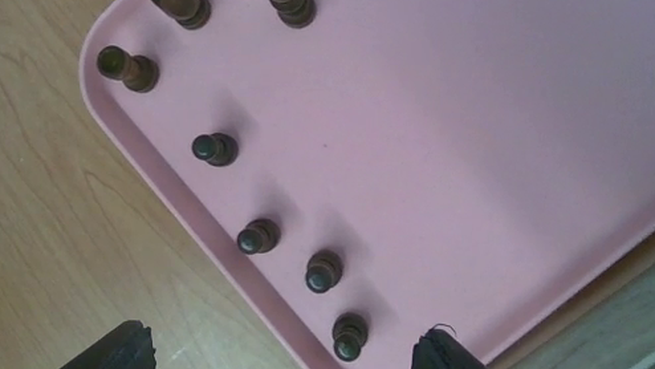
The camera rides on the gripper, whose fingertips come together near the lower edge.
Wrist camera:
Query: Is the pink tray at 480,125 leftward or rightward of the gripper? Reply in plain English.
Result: To line up with the pink tray at 480,125, the gripper must shift right.
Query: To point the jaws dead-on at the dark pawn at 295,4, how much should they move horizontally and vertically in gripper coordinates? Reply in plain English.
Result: The in-plane displacement from the gripper axis to the dark pawn at 295,4 amounts to 0.2 centimeters to the right and 4.2 centimeters up.
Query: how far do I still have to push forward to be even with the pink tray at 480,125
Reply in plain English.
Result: Measured along the approach axis, the fingertips are short of the pink tray at 480,125 by 13.1 centimeters.
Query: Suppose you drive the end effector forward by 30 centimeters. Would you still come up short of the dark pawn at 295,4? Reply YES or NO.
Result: NO.
